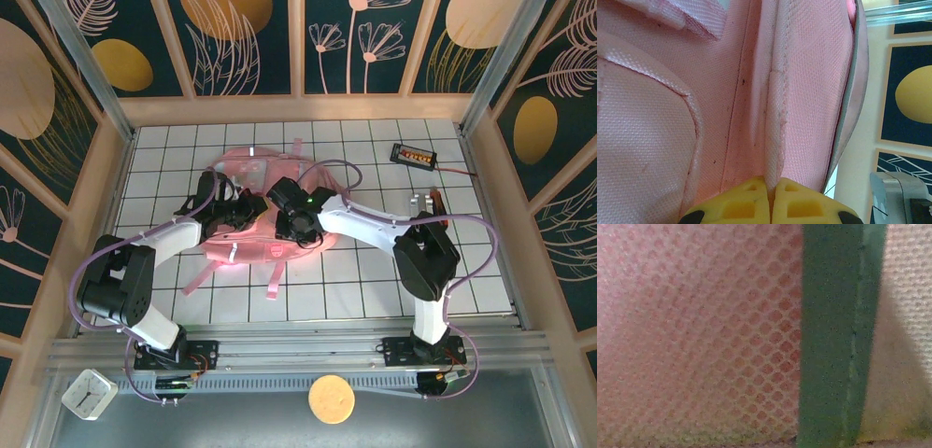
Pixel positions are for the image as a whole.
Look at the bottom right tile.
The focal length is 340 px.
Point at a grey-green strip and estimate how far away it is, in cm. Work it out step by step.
Pixel: (847, 271)
Endpoints: (803, 274), (881, 275)
Size in the image = √((881 − 803)² + (275 − 274)²) = 78 px
True size ≈ 1.3 cm
Distance from the camera = focal length × true size / size in the image = 340 × 1.3 / 78 = 5.7 cm
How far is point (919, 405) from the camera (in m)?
0.066
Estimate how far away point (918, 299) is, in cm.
6.1
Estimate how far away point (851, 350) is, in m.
0.060
